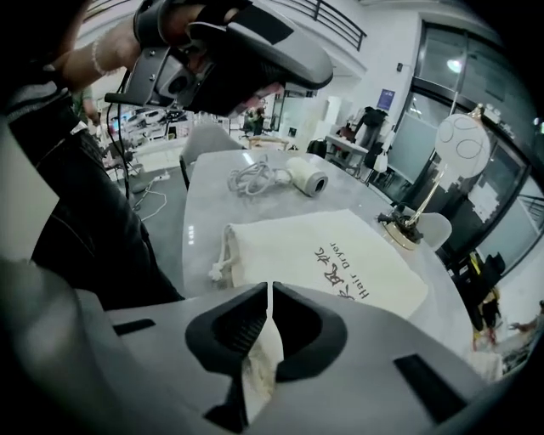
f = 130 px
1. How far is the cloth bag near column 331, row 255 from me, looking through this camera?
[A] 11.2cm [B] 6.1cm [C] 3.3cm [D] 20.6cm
D
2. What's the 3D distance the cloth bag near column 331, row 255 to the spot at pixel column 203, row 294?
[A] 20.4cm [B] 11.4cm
A
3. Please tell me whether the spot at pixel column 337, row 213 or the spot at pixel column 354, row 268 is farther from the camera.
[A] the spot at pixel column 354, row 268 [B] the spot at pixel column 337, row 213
B
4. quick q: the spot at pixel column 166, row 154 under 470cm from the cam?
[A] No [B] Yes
B
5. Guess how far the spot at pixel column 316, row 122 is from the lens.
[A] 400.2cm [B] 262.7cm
B
